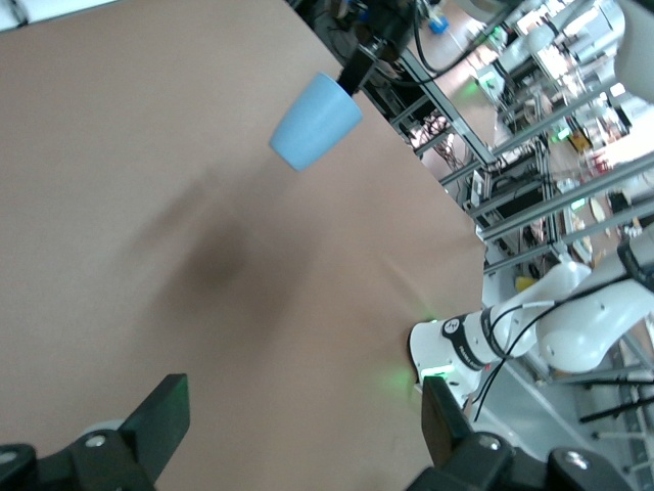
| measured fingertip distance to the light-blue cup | 38.4 centimeters |
